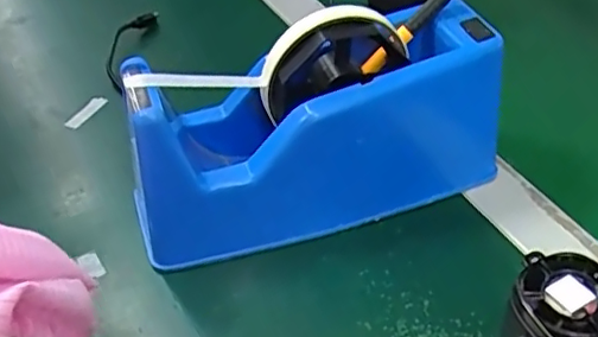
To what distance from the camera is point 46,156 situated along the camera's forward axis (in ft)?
1.674

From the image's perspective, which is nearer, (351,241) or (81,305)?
(81,305)

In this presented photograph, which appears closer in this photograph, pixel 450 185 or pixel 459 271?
pixel 459 271

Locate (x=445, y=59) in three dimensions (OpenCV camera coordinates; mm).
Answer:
(75, -56, 345)

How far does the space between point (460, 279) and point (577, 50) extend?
33.2 centimetres

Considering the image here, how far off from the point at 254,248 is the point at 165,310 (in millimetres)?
57

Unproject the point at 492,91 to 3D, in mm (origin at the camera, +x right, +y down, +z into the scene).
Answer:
(106, -42, 367)

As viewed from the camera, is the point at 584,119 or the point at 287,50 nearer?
the point at 287,50

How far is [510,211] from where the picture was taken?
1.262 ft

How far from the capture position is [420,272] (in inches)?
13.90

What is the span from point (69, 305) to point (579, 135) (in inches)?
15.83

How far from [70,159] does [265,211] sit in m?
0.234

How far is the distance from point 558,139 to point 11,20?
1.497 feet

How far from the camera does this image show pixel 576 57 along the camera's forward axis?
57.4 centimetres

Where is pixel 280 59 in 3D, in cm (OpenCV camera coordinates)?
(-0.9, -5.6, 34.7)

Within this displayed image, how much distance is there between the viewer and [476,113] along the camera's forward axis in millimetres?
371

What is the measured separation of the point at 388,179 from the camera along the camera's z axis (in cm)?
37.2

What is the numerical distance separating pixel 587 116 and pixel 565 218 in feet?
0.597

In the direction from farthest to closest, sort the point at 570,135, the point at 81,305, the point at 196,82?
1. the point at 570,135
2. the point at 196,82
3. the point at 81,305

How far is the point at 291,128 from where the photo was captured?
33.6 cm

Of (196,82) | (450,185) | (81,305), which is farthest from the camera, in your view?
(450,185)

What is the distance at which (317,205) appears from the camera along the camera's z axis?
14.27 inches

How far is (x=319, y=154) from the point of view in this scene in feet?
1.130
